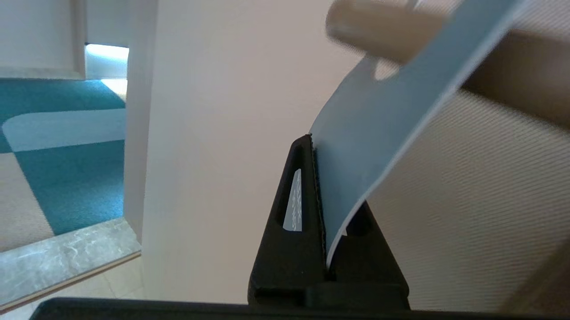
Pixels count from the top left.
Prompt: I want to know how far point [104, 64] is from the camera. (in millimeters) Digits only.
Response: 2598

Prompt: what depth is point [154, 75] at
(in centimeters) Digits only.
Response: 74.9

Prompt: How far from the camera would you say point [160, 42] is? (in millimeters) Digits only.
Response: 673

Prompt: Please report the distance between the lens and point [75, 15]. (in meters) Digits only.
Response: 2.320

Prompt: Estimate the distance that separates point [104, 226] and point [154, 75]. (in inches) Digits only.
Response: 31.4

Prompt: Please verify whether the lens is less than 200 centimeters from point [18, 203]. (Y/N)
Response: Y

